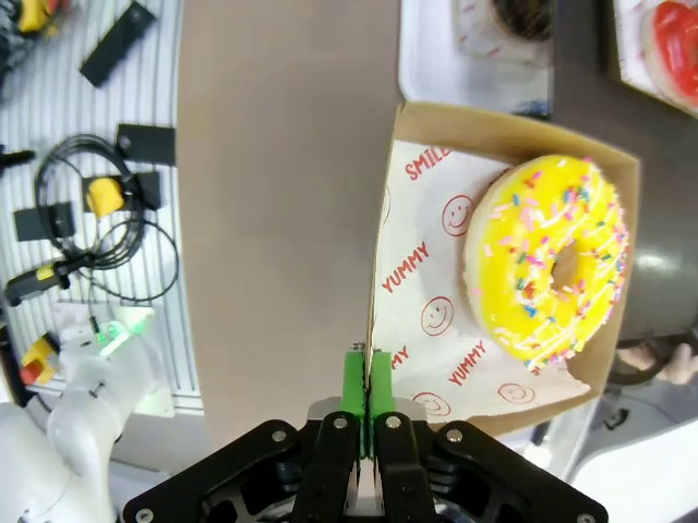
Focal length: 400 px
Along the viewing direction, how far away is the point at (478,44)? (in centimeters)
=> 39.1 cm
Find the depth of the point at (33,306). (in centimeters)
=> 60.8 cm
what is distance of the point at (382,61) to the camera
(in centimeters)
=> 40.3 cm
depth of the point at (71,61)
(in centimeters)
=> 48.4 cm
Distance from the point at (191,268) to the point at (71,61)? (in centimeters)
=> 44.8 cm
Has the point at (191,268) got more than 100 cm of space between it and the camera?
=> Nope
